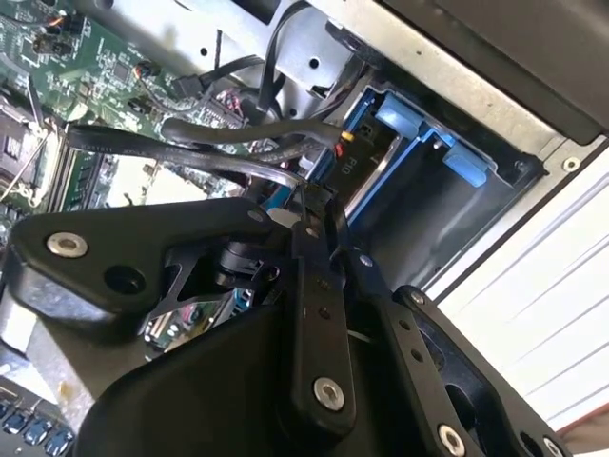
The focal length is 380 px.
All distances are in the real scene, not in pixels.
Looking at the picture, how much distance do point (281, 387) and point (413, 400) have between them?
0.025m

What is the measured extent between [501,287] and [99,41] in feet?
1.268

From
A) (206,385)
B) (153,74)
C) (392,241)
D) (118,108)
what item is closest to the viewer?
(206,385)

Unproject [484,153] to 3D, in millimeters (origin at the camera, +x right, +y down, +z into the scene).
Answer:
(67, -27, 138)

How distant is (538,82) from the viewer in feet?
0.368

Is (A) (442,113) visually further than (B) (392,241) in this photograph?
No

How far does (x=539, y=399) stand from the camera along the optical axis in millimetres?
373

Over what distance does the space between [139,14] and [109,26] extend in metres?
0.026

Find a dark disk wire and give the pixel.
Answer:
[257, 173]

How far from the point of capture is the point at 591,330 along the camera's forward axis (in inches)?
12.91

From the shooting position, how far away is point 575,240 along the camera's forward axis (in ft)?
0.977

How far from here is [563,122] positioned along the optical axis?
11.6 centimetres

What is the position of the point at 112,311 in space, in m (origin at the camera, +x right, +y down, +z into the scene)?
(-0.032, 0.014, 0.063)

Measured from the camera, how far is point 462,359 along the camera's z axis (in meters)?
0.096

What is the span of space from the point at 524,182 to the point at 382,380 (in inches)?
3.85

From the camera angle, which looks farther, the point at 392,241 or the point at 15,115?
the point at 15,115

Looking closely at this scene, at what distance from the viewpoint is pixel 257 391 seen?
6.7cm

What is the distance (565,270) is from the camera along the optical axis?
1.017 ft
